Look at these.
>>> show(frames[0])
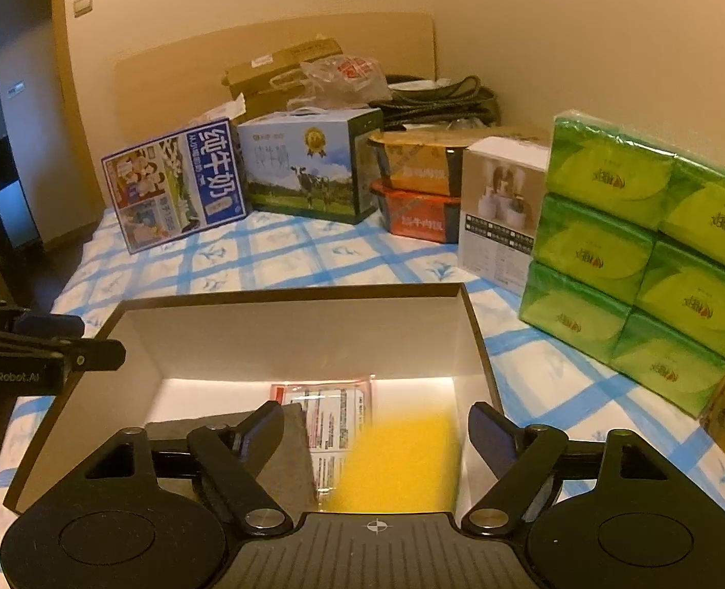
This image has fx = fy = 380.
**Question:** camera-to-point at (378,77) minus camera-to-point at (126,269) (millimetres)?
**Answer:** Roughly 386 mm farther from the camera.

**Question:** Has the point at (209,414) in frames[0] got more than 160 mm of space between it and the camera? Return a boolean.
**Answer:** true

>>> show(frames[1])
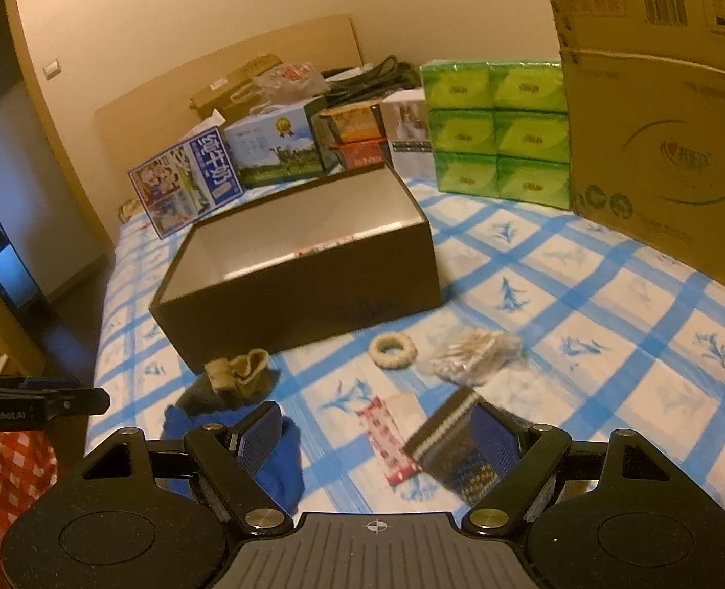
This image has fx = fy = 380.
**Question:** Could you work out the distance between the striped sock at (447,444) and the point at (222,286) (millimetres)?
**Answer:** It comes to 280 mm.

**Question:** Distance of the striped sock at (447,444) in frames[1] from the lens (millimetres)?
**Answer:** It's roughly 287 mm from the lens.

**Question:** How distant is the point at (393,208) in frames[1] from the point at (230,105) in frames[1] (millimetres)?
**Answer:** Just about 1111 mm.

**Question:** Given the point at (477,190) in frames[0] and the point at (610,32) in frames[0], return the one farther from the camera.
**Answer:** The point at (610,32) in frames[0] is further.

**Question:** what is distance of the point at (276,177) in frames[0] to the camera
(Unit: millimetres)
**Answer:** The camera is 732 mm from the point at (276,177) in frames[0].

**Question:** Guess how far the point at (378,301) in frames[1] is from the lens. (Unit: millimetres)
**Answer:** About 438 mm.

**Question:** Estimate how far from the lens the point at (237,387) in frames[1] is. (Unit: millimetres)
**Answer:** 377 mm from the camera.

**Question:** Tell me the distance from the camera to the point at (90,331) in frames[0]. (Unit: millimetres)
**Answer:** It's about 498 mm away.

